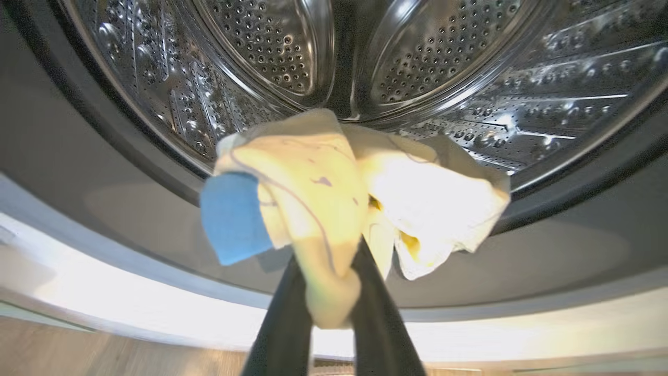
Query: Out of point [468, 301] and point [405, 185], which is closer in?
A) point [405, 185]
B) point [468, 301]
Result: A) point [405, 185]
Query: What's the depth to point [416, 202]?
A) 17.9 centimeters
B) 11.3 centimeters
Result: B) 11.3 centimeters
Query: Does point [416, 216] lie farther from the camera than point [562, 286]?
A) Yes
B) No
Result: B) No
Query: What's the as-the-crow-flies distance from point [416, 216] to point [544, 288]?
A) 20.5 centimeters
B) 10.2 centimeters
C) 5.1 centimeters
Result: B) 10.2 centimeters
